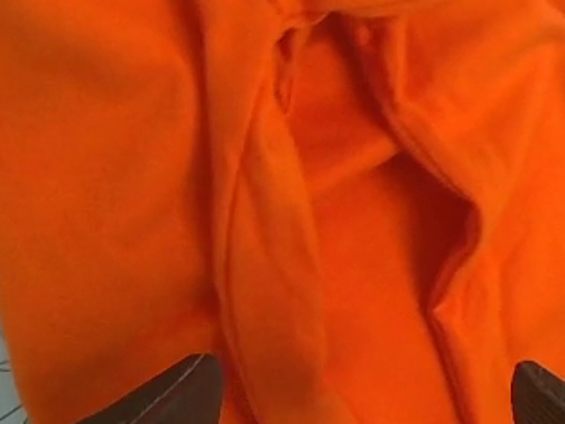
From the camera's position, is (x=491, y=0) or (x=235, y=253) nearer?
(x=235, y=253)

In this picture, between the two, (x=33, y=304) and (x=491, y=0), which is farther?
(x=491, y=0)

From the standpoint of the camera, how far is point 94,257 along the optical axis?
0.16 m

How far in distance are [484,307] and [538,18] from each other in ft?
0.29

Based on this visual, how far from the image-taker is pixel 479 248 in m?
0.20

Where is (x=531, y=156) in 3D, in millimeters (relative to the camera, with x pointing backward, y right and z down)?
(-226, 81, -18)

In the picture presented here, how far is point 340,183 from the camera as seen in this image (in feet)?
0.63

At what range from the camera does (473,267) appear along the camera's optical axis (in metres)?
0.20

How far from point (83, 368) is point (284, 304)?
50mm

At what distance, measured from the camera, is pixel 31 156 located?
156 millimetres

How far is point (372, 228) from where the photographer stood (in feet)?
0.66

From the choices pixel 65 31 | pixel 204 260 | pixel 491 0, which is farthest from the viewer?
pixel 491 0

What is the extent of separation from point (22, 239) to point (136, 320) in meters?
0.03

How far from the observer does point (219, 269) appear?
6.69 inches

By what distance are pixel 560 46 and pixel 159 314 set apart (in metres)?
0.15

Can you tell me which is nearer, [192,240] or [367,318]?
[192,240]

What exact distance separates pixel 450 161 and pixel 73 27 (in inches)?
3.82

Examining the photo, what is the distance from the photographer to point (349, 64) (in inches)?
7.70

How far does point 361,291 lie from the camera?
202 millimetres

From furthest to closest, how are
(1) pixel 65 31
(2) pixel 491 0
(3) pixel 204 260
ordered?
(2) pixel 491 0, (3) pixel 204 260, (1) pixel 65 31

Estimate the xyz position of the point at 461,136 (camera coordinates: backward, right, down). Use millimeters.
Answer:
(-195, 50, -21)

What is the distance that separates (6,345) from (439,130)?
120mm

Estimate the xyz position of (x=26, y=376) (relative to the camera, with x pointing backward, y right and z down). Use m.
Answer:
(-0.163, -0.057, 0.037)
